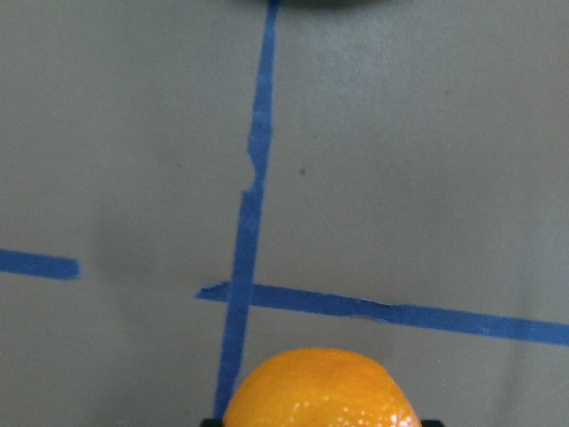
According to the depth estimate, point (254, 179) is 18.5 centimeters from the camera.
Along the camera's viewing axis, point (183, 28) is 18.4 centimeters out.
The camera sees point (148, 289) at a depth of 18.4 centimeters.
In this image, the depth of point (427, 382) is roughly 18.8 centimeters.
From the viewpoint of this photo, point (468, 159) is 18.8 centimeters away.
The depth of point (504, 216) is 18.9 centimeters.
